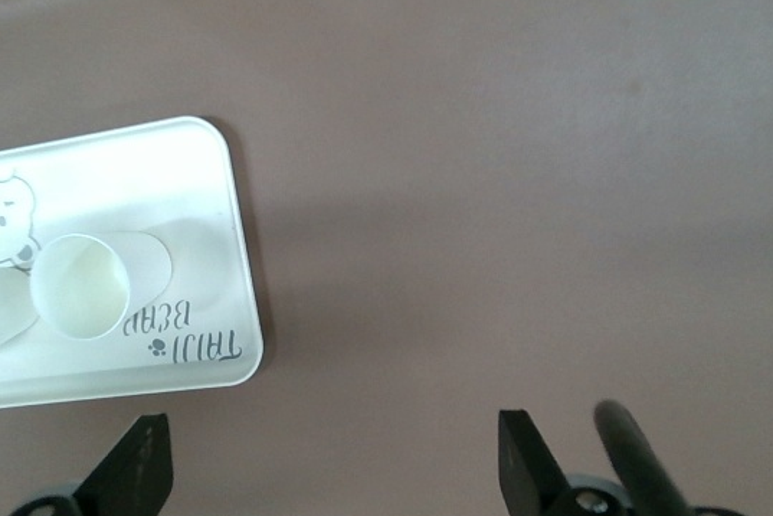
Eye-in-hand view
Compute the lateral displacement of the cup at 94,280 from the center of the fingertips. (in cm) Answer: left 21.3
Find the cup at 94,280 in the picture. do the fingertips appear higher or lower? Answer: lower
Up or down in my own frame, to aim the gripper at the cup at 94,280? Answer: down
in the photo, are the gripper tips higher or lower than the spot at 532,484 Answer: higher
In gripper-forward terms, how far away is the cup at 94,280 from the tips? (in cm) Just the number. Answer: 29.1
